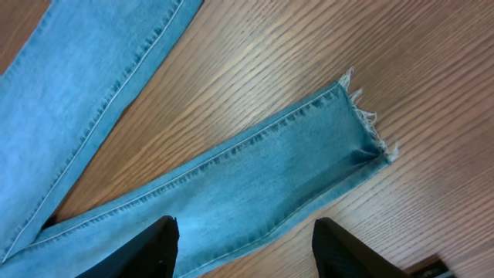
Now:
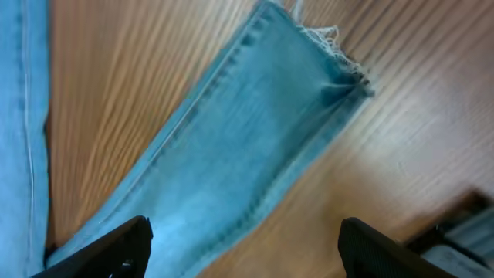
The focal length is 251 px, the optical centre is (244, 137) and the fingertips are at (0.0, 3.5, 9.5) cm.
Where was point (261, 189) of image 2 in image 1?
[282, 213]
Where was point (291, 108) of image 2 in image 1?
[327, 157]
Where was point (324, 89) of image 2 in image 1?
[354, 152]
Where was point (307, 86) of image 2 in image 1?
[344, 146]
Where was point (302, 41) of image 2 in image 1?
[351, 115]
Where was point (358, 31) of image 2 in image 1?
[388, 119]
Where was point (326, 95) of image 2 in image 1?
[355, 156]
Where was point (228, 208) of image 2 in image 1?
[245, 223]
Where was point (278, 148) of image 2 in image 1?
[308, 184]
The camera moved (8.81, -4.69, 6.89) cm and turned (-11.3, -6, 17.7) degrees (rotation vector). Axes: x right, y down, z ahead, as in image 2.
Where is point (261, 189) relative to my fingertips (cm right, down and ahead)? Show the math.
Same point in image 1: (282, 213)
Lens distortion: small
Corrected for the turn = (282, 213) rotated by (11.3, 6, -17.7) degrees = (321, 144)
Shift in x = 321 - 261 = 60 px
Pixels from centre = 321 - 244 = 77 px
Depth = (focal length · move right - pixels from centre · move ahead) / shift = (251 · 8.81 - 77 · 6.89) / 60 = (2211.31 - 530.53) / 60 = 1680.78 / 60 = 28.0 cm
Right of the camera = (x - centre x) · depth / focal length = (261 - 244) · 28.0 / 251 = 1.9 cm
Down from the camera = (y - centre y) · depth / focal length = (189 - 137) · 28.0 / 251 = 5.8 cm
From the fingertips = (right, down, depth) - fingertips = (1.9, 5.8, 28.0) - (0.0, 3.5, 9.5) = (1.9, 2.3, 18.5) cm
Is that point where the fingertips would close? no
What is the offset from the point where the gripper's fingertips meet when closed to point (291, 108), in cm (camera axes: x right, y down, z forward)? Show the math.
Same point in image 1: (327, 157)
Lens distortion: small
Corrected for the turn = (327, 157) rotated by (11.3, 6, -17.7) degrees = (353, 76)
Shift in x = 353 - 291 = 62 px
Pixels from centre = 353 - 244 = 109 px
Depth = (focal length · move right - pixels from centre · move ahead) / shift = (251 · 8.81 - 109 · 6.89) / 62 = (2211.31 - 751.01) / 62 = 1460.3 / 62 = 23.6 cm
Right of the camera = (x - centre x) · depth / focal length = (291 - 244) · 23.6 / 251 = 4.4 cm
Down from the camera = (y - centre y) · depth / focal length = (108 - 137) · 23.6 / 251 = -2.7 cm
From the fingertips = (right, down, depth) - fingertips = (4.4, -2.7, 23.6) - (0.0, 3.5, 9.5) = (4.4, -6.2, 14.1) cm
Is that point where the fingertips would close? no
